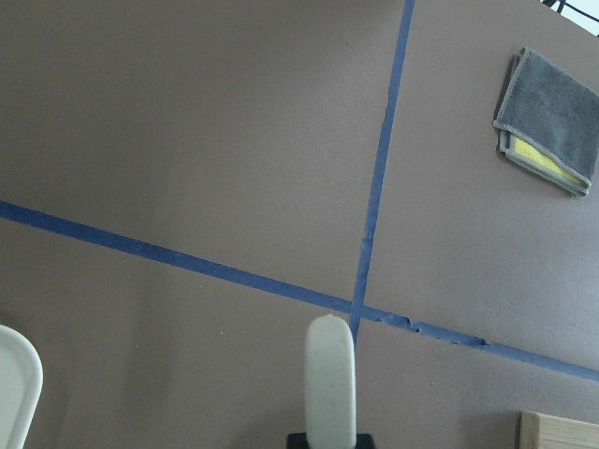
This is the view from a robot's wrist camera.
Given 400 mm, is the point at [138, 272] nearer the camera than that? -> Yep
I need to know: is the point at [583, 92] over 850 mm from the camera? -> Nope
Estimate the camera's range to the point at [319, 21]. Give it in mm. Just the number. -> 377
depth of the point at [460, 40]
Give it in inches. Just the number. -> 17.2
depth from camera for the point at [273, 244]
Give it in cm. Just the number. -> 32.4
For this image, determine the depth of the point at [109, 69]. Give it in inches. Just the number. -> 11.9
